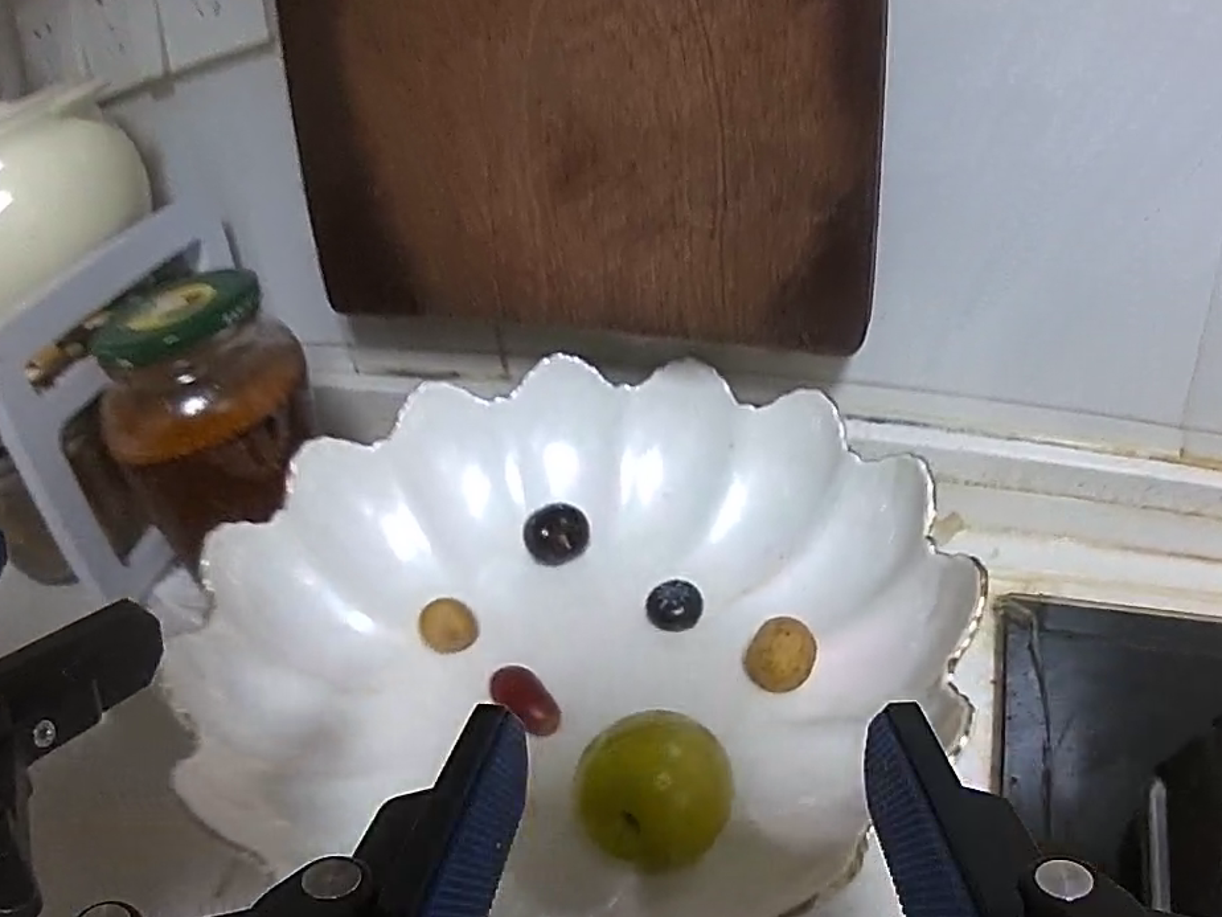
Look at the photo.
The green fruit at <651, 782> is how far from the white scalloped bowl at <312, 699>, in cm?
Taking depth into account, the white scalloped bowl at <312, 699> and the green fruit at <651, 782> are 15.1 centimetres apart.
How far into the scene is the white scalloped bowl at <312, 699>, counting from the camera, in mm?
Along the camera's viewing axis, the white scalloped bowl at <312, 699> is 287 millimetres out.
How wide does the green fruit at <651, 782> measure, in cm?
A grasp on the green fruit at <651, 782> requires a jaw opening of about 4.6 centimetres.
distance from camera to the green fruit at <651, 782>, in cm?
In camera coordinates, the green fruit at <651, 782> has a depth of 22.4 centimetres.
